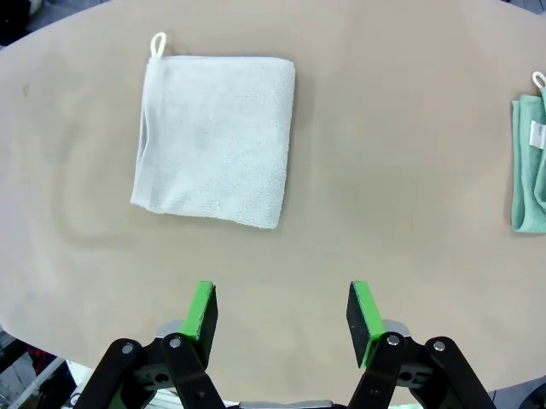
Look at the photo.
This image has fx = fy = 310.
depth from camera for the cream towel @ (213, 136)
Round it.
34 cm.
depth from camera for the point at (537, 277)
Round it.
32 cm.
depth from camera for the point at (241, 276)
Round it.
37 cm.
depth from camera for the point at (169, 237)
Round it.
37 cm.
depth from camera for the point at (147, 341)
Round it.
42 cm.
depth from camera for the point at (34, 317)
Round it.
46 cm.
